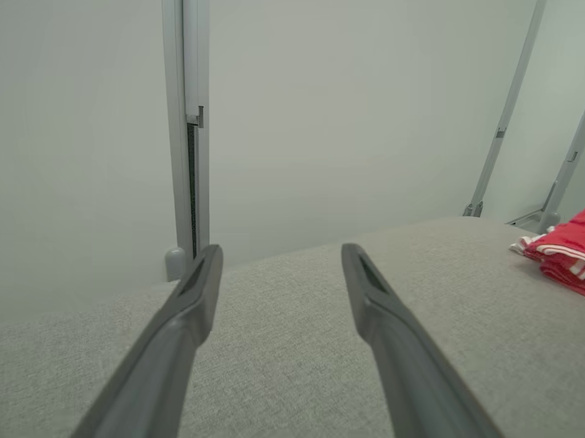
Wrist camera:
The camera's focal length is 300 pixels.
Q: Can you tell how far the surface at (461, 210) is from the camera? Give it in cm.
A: Approximately 112.9 centimetres.
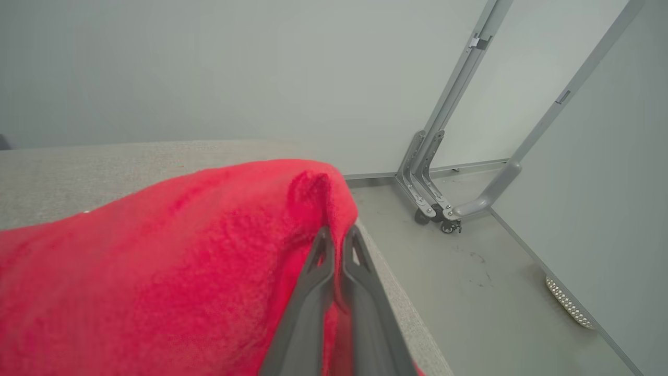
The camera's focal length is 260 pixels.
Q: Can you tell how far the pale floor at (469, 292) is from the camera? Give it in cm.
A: Approximately 69.5 centimetres.
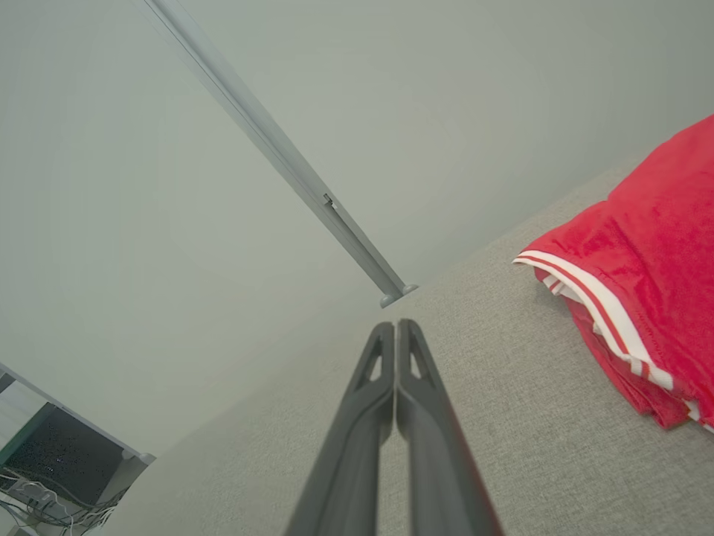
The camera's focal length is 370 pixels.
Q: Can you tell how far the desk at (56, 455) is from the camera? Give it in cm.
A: Approximately 170.6 centimetres.
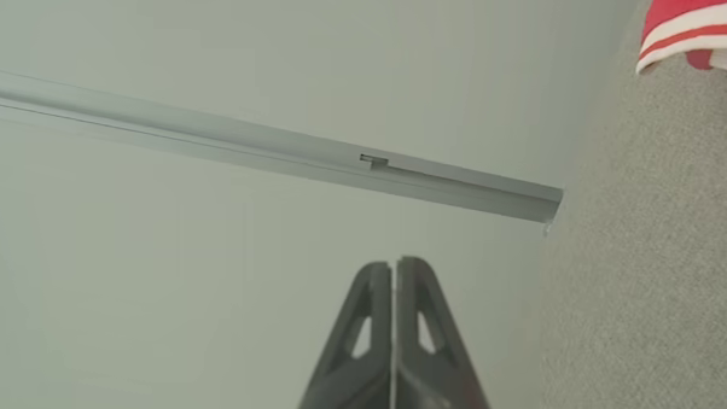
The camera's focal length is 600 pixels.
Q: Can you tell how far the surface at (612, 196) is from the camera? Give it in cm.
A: Approximately 33.4 centimetres.
